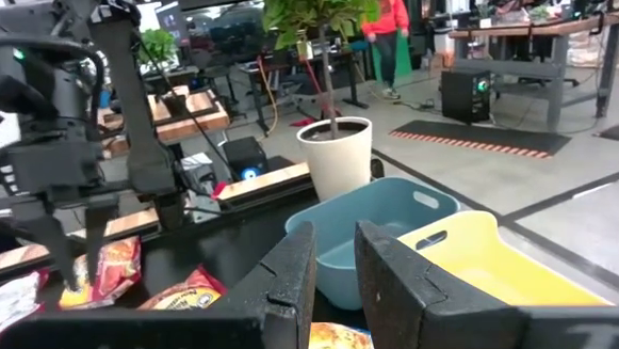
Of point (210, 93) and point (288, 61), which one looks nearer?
point (210, 93)

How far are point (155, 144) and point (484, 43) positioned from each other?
3.83m

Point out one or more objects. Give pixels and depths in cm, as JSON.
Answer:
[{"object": "blue bin", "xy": [338, 234], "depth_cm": 51.2}]

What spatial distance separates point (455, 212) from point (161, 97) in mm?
1844

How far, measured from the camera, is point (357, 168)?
590mm

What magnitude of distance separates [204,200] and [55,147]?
394mm

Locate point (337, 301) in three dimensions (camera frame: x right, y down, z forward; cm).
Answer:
(3.2, 14.7, 40.1)

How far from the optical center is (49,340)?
0.111 ft

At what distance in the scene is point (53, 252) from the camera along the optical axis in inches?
12.03

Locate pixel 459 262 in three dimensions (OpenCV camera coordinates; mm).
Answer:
(182, 106, 418)

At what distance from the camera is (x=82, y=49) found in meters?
0.34

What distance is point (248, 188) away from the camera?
30.41 inches

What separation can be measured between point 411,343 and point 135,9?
64.2 centimetres

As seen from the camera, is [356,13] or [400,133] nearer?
[356,13]

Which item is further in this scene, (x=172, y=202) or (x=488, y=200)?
(x=488, y=200)

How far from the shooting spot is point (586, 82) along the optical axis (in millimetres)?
3224

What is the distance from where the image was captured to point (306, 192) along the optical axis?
0.70m

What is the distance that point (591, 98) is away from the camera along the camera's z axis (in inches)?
114.01
